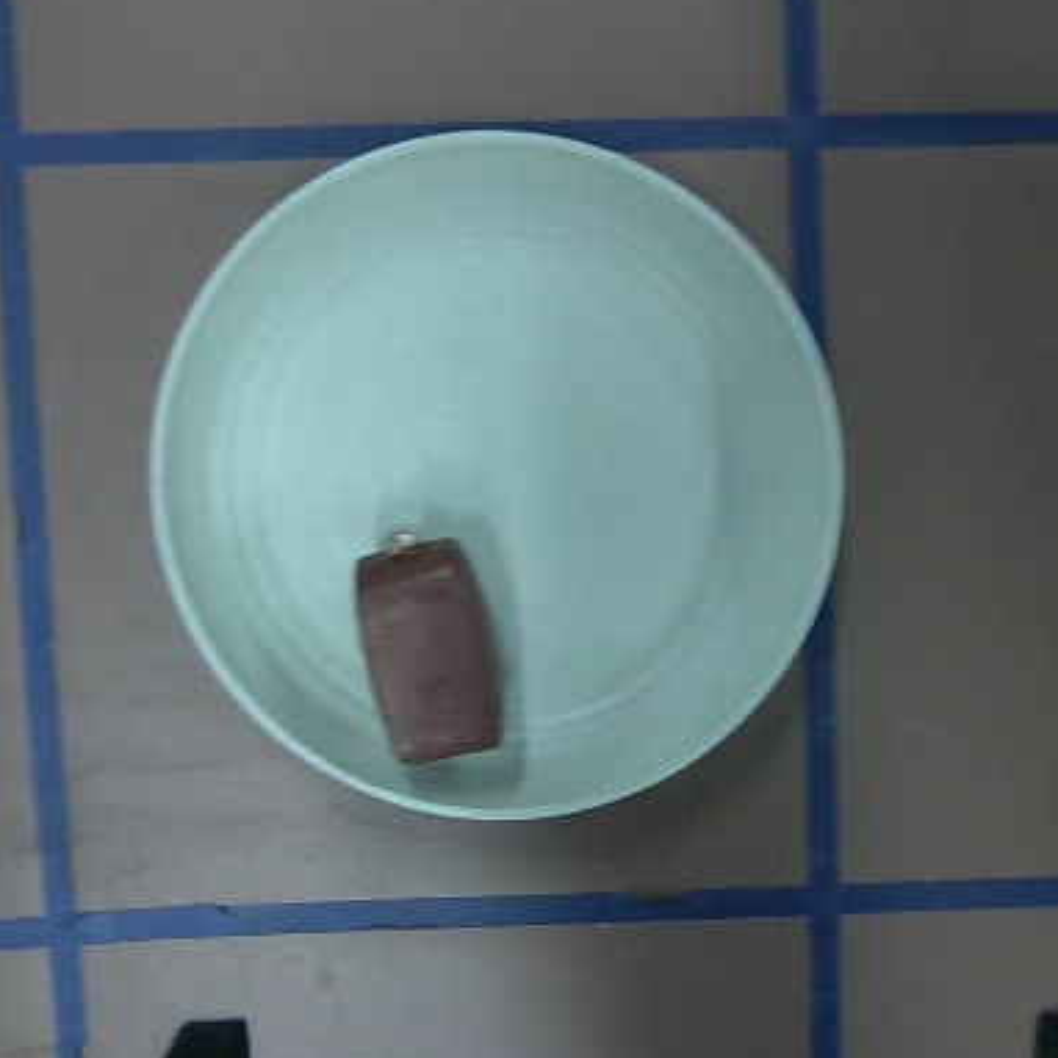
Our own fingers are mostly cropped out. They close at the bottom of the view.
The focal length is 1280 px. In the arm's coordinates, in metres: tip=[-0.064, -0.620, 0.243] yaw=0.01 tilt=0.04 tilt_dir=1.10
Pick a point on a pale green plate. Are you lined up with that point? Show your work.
Pale green plate: at (505, 344)
Going straight down, the gripper lands at: (559, 717)
Gap right in the picture ~ -0.016 m
Gap up in the picture ~ 0.115 m
Picture right, in the arm's axes = (cos(yaw), sin(yaw)) = (cos(0.01), sin(0.01)) = (1.000, 0.010)
Picture up, in the arm's axes = (-sin(yaw), cos(yaw)) = (-0.010, 1.000)
Move = gap right * picture right + gap up * picture up = -0.016 * (1.000, 0.010) + 0.115 * (-0.010, 1.000) = (-0.017, 0.115) m
New position = tip + move = (-0.064, -0.620) + (-0.017, 0.115) = (-0.081, -0.505) m
Length of the move = sqrt((-0.017)**2 + 0.115**2) = 0.116 m
Lined up (within 0.02 m)? 0.116 >= 0.02, so no
